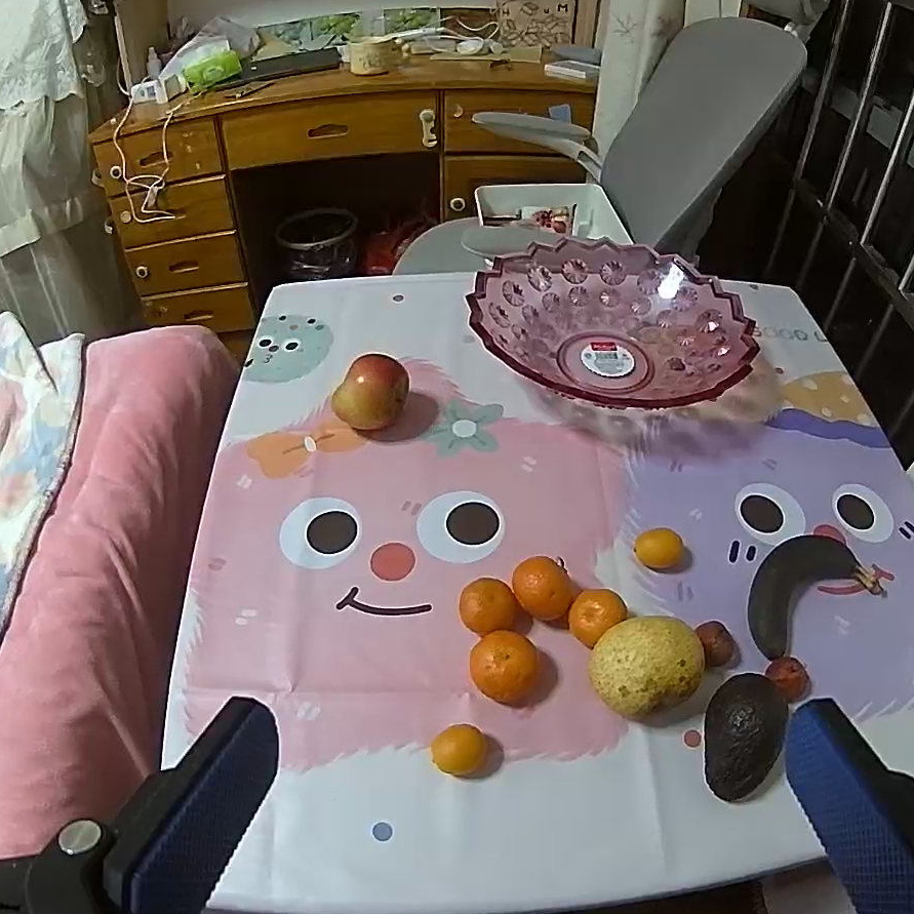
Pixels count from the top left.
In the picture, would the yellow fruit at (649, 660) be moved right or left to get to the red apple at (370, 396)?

Left

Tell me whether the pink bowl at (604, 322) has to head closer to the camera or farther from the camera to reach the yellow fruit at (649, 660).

Closer

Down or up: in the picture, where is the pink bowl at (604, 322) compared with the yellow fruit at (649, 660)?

Up

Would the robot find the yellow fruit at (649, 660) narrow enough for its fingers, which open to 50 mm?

No

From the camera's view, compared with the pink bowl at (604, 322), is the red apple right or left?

Left

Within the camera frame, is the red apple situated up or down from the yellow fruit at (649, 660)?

Up

